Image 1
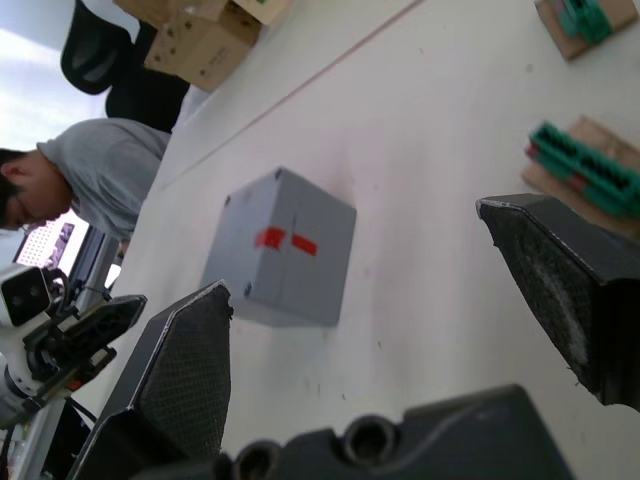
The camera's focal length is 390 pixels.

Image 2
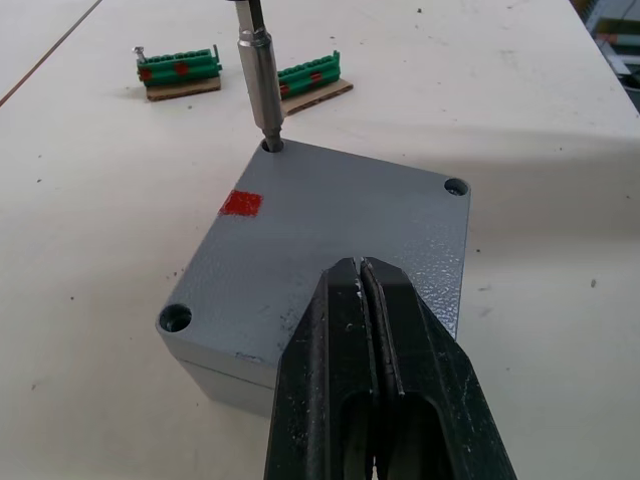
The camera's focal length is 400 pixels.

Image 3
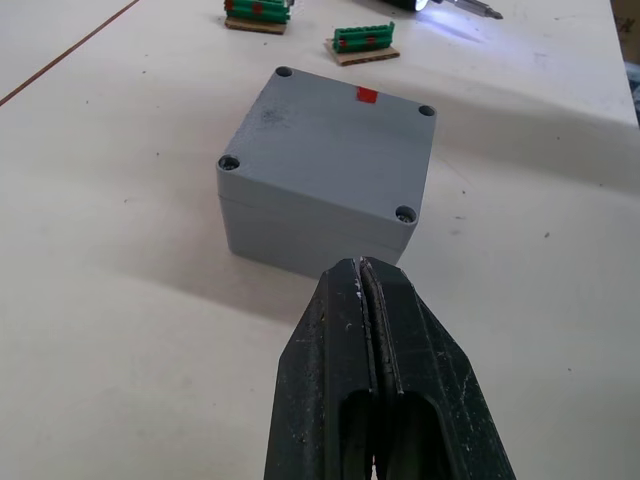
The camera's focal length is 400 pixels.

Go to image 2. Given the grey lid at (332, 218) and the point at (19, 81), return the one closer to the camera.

The grey lid at (332, 218).

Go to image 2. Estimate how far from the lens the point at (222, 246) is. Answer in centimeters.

10.9 centimeters.

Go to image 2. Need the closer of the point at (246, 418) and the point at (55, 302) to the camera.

The point at (246, 418).

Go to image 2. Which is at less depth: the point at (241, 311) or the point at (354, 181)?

The point at (241, 311).

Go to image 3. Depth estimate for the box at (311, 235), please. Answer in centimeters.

15.6 centimeters.

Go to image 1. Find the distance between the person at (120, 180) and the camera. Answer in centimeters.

91.5 centimeters.

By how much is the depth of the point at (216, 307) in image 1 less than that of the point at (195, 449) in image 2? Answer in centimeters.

3.3 centimeters.

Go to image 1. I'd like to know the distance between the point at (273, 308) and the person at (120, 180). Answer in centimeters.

87.3 centimeters.

